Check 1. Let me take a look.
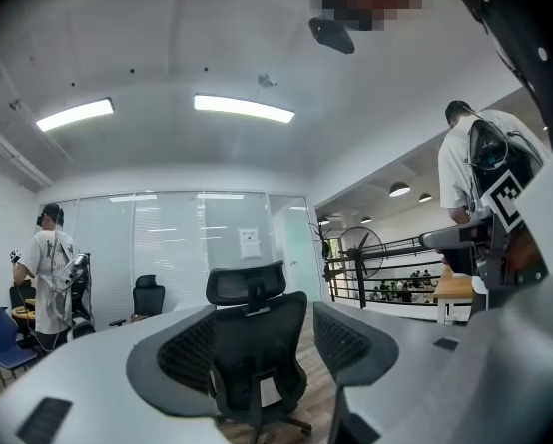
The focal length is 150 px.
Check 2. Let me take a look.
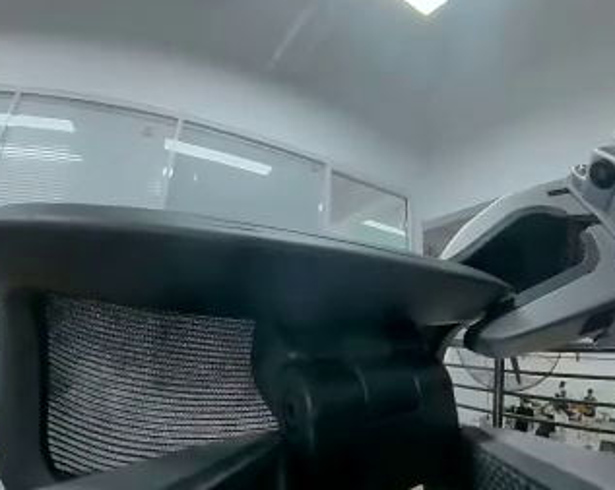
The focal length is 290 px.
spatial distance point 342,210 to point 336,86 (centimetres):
120
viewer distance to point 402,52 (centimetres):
234
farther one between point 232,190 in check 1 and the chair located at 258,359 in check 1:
point 232,190 in check 1
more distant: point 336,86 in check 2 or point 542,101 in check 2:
point 336,86 in check 2
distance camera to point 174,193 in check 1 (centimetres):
214
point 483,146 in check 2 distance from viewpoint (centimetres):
225
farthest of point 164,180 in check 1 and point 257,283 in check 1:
point 164,180 in check 1
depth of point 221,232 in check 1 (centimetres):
231
